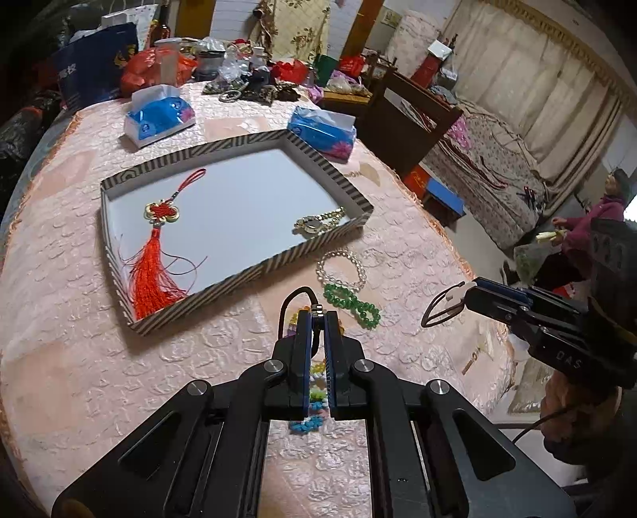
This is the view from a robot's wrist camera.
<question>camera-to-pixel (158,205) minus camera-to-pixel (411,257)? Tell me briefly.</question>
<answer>Just about -0.08 meters.</answer>
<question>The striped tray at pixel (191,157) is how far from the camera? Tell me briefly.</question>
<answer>Around 0.32 meters.</answer>
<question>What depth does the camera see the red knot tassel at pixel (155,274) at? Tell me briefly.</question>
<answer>Roughly 0.23 meters from the viewpoint.</answer>
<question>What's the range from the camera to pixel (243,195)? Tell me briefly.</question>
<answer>About 0.33 meters from the camera.</answer>
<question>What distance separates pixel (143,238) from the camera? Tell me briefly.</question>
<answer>That's 0.25 meters.</answer>
